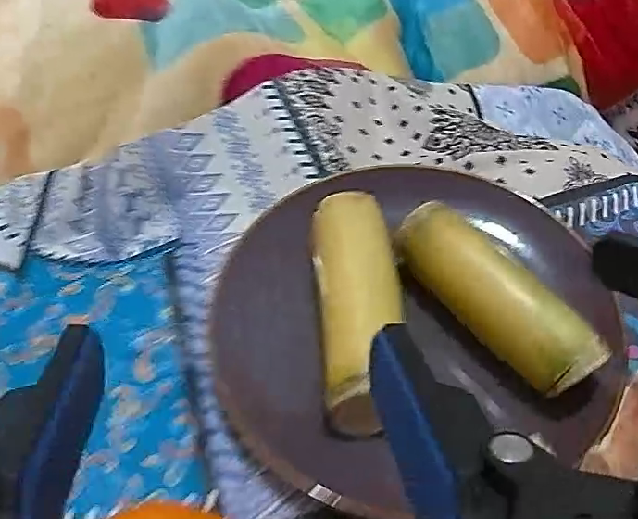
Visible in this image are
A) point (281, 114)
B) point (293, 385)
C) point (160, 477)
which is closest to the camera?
point (160, 477)

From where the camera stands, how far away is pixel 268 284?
0.273 metres

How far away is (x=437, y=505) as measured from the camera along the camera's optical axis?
0.263 feet

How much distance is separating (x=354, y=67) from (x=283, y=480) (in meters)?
0.363

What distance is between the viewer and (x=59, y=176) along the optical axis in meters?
0.394

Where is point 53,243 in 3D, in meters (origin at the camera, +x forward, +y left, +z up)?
(0.390, 0.196, 0.009)

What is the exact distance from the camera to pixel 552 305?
9.11 inches

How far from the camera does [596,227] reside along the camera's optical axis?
0.316 m

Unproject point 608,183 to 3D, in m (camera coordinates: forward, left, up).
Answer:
(0.333, -0.189, 0.043)

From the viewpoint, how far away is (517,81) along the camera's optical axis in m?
0.527

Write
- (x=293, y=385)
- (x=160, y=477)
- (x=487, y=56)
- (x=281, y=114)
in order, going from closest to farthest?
(x=160, y=477)
(x=293, y=385)
(x=281, y=114)
(x=487, y=56)

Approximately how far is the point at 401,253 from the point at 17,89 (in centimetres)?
36.1

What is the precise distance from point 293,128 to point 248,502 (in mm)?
269

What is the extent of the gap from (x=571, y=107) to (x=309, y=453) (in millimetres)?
480

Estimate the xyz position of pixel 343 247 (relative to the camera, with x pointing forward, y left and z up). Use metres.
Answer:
(0.258, -0.011, 0.005)

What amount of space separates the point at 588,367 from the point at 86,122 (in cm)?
40.1

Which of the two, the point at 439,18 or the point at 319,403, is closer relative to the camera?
the point at 319,403

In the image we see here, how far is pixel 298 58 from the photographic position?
0.438m

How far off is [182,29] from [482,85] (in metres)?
0.287

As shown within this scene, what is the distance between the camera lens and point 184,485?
21.9 centimetres

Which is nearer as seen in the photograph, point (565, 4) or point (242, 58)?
point (242, 58)

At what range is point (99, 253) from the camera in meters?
0.400
